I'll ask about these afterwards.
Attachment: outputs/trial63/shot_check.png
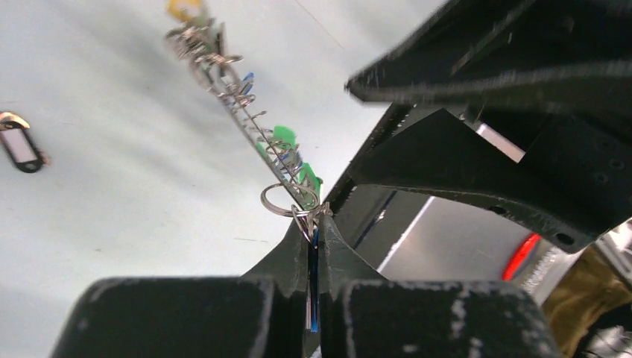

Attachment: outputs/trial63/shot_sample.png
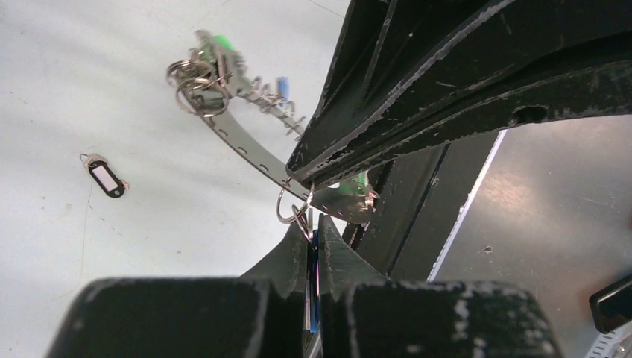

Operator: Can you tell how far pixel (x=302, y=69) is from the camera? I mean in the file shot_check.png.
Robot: 35.9 cm
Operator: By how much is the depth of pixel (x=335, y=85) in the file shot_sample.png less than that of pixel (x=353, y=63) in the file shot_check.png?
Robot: 25.2 cm
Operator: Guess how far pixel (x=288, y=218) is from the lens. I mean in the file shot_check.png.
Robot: 41.0 cm
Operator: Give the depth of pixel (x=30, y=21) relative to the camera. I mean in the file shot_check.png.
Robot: 26.5 cm
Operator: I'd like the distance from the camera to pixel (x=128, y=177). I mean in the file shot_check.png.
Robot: 32.8 cm
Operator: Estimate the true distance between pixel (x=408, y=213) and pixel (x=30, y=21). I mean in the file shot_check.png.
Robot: 46.5 cm
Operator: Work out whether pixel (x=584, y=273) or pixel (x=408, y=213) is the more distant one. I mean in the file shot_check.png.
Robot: Pixel (x=584, y=273)
